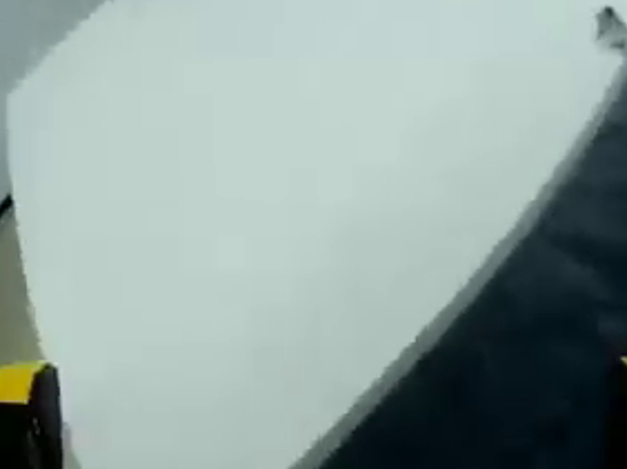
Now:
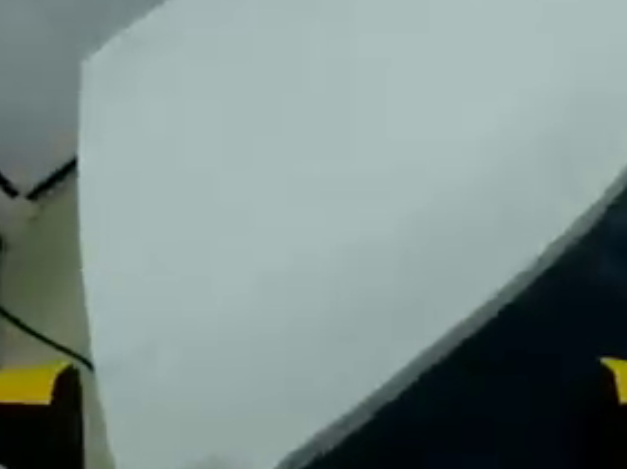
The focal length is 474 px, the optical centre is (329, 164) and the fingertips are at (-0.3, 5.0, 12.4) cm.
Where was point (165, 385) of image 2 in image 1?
[136, 419]
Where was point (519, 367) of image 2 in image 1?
[478, 376]
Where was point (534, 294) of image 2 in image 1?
[488, 297]
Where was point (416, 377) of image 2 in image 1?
[381, 399]
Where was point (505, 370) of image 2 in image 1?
[466, 380]
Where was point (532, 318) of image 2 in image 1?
[489, 323]
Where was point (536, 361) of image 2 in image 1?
[495, 367]
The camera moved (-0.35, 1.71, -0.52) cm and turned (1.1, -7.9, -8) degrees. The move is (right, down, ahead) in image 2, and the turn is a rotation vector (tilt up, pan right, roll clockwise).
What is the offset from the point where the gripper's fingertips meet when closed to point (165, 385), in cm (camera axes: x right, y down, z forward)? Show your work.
In image 1: (136, 419)
Lens distortion: too large to triangulate
Depth ≈ 23.7 cm
Right of the camera ≈ -9.3 cm
Down from the camera ≈ 12.6 cm
Offset = (right, down, depth) - fingertips = (-9.3, 12.6, 23.7) - (-0.3, 5.0, 12.4) = (-9.0, 7.6, 11.3) cm
Is that point where the fingertips would close? no
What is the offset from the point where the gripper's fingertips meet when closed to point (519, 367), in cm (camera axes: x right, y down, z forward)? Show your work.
In image 1: (478, 376)
Lens distortion: large, but it has little effect on this depth
With the camera's turn undone = (478, 376) rotated by (-1.1, 7.9, 8) degrees = (521, 423)
Disparity in y = 423 - 367 = 56 px
Pixels from centre = 423 - 164 = 259 px
Depth = (focal length * move down - pixels from centre * move ahead) / disparity = (474 * 1.71 - 259 * (-0.52)) / 56 = (810.54 - (-134.68)) / 56 = 945.22 / 56 = 16.9 cm
Right of the camera ≈ 7.7 cm
Down from the camera ≈ 8.3 cm
Offset = (right, down, depth) - fingertips = (7.7, 8.3, 16.9) - (-0.3, 5.0, 12.4) = (8.0, 3.3, 4.5) cm
Is that point where the fingertips would close? no
